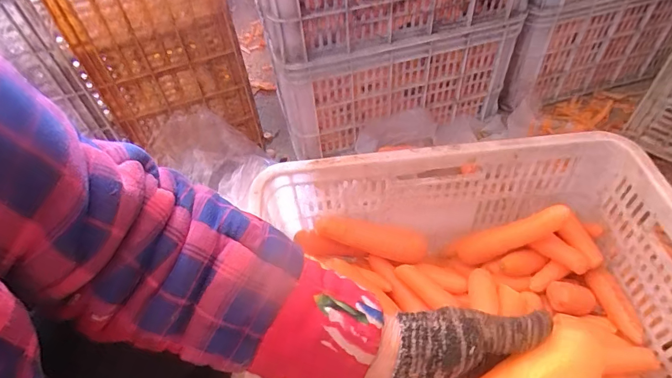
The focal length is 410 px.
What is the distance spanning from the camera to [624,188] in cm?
56.8

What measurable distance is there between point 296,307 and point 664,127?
91.6 centimetres

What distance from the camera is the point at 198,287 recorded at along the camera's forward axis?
0.268m

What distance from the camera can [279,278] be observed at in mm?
277

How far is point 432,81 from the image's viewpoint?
89.4cm

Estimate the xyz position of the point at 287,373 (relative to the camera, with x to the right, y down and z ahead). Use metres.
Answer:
(-0.032, 0.122, 0.275)

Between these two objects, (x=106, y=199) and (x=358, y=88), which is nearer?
(x=106, y=199)

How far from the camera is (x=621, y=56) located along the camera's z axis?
100.4 centimetres

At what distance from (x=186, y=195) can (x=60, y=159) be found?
0.096 meters

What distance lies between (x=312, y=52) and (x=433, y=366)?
2.012ft

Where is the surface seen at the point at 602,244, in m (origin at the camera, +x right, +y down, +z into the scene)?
(0.405, 0.085, 0.627)

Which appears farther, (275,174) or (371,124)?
(371,124)

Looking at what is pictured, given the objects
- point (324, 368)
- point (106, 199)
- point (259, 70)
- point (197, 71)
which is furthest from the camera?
point (259, 70)

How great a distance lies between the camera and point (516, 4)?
799mm

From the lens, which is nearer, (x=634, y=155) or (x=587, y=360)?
(x=587, y=360)

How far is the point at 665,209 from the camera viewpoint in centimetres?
50.3

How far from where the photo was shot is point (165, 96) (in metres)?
0.797

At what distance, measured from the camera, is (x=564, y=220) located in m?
0.578

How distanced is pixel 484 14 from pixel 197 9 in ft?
1.760

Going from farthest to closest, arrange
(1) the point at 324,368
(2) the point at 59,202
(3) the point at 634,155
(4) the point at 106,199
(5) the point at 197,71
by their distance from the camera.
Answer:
(5) the point at 197,71
(3) the point at 634,155
(1) the point at 324,368
(4) the point at 106,199
(2) the point at 59,202

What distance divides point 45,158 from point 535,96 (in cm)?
96.2

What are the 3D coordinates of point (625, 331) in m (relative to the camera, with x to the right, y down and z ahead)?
(0.394, 0.194, 0.562)

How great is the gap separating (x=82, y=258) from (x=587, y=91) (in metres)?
1.185
